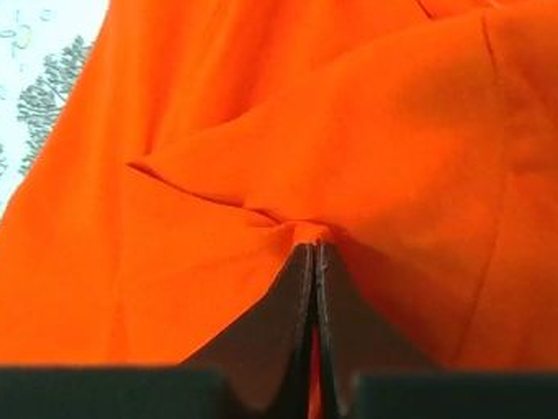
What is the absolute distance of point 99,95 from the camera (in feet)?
0.677

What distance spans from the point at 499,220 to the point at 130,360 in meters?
0.103

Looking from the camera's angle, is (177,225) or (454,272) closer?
(454,272)

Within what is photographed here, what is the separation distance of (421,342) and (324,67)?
0.217 ft

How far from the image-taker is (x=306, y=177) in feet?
0.504

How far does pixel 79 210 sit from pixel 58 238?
12 millimetres

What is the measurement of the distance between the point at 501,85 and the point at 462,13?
23 millimetres

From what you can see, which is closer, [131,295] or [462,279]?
[462,279]

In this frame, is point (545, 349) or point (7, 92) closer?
point (545, 349)

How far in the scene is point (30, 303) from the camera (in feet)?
0.693

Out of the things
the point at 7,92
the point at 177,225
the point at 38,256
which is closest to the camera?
the point at 177,225

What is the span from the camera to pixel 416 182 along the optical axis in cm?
14.0

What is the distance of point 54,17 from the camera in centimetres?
23.3

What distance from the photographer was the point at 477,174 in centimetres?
13.5

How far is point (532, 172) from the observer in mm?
129

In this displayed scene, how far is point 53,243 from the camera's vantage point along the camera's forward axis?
208 mm

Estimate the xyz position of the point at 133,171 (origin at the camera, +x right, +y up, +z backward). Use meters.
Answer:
(-0.040, 0.011, -0.182)

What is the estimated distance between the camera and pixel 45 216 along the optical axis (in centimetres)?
21.1

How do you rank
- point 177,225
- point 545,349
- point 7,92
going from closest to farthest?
point 545,349 → point 177,225 → point 7,92

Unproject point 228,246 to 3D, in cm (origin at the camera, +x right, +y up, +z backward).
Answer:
(-1.3, -0.9, -16.5)

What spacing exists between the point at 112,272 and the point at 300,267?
8.8cm

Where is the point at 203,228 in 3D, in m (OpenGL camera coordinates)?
(-0.019, -0.005, -0.169)

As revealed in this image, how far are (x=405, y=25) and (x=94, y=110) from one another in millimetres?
109
